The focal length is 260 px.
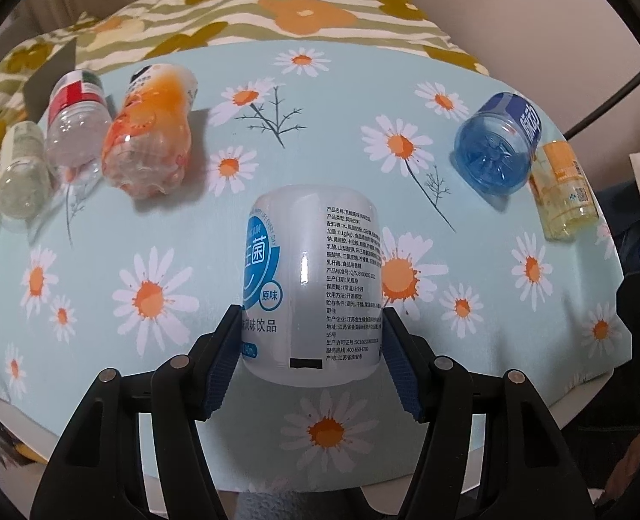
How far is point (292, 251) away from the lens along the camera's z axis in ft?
0.305

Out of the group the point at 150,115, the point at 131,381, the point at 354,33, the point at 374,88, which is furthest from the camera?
the point at 354,33

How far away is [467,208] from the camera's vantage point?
177 millimetres

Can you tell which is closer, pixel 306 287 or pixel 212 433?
pixel 306 287

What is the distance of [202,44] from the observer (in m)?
0.409

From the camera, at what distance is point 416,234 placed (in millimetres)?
166

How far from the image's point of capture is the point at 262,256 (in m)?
0.097

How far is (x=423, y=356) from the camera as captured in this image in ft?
0.265

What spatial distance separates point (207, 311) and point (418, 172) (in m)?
0.171

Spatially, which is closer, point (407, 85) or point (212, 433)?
point (212, 433)

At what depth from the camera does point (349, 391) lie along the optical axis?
0.136m

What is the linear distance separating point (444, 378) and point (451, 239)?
124 mm

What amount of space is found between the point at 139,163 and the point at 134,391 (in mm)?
117

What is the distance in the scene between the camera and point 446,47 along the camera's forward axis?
46.0 cm

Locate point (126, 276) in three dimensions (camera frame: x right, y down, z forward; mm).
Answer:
(-124, 13, 137)

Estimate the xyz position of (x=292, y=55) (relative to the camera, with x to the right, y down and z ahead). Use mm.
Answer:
(-25, -198, 201)

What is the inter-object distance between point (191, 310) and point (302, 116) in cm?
15.7

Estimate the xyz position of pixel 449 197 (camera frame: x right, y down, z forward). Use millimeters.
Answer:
(97, -45, 177)

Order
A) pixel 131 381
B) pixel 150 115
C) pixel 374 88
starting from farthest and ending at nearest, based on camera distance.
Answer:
pixel 374 88 > pixel 150 115 > pixel 131 381

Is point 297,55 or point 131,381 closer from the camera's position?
point 131,381

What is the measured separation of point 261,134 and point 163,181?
0.258 ft

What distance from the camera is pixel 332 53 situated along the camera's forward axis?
209 millimetres
